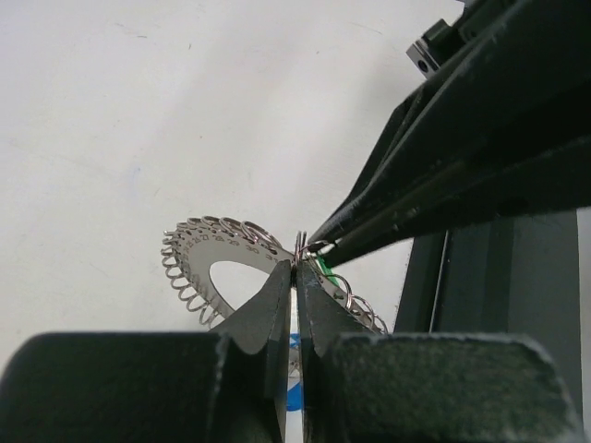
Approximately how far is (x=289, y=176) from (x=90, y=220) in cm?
20.6

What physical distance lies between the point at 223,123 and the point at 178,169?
81 millimetres

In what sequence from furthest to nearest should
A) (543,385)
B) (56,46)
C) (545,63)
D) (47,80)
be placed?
(56,46), (47,80), (545,63), (543,385)

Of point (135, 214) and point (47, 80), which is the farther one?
point (47, 80)

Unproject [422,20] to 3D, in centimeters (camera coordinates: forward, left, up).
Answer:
(54.7, -19.1, 31.5)

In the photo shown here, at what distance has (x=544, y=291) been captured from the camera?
0.35m

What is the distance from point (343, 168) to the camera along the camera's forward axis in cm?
40.6

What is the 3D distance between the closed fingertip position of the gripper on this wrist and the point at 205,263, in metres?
0.06

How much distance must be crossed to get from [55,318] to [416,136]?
1.088 ft

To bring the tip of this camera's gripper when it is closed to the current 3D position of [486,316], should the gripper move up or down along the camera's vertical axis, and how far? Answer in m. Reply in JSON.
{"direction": "down", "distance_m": 0.066}

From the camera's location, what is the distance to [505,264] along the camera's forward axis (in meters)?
0.36

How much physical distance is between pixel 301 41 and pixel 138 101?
23.7cm

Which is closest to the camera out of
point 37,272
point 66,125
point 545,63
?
point 545,63

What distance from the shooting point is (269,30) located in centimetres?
51.1

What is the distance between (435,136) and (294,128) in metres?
0.34

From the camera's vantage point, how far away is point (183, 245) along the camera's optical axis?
18.8cm

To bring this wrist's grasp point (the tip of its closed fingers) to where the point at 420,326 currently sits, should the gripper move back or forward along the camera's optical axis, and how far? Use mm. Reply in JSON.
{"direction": "forward", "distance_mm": 184}

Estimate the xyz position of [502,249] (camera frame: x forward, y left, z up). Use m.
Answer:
(0.369, -0.211, -0.023)

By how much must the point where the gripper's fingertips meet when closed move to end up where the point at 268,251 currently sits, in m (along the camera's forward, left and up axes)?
(0.018, 0.012, 0.006)

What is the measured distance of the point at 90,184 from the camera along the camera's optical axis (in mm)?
374

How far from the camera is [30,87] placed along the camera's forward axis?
432 millimetres

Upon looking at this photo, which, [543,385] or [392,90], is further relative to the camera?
[392,90]

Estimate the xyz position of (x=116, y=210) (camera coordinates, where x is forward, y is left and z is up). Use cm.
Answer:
(36.2, 18.1, 1.6)

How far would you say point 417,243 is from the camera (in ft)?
1.23

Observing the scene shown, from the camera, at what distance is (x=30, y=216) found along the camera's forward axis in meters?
0.35

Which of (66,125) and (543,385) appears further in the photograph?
(66,125)

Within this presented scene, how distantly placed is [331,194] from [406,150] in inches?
10.81
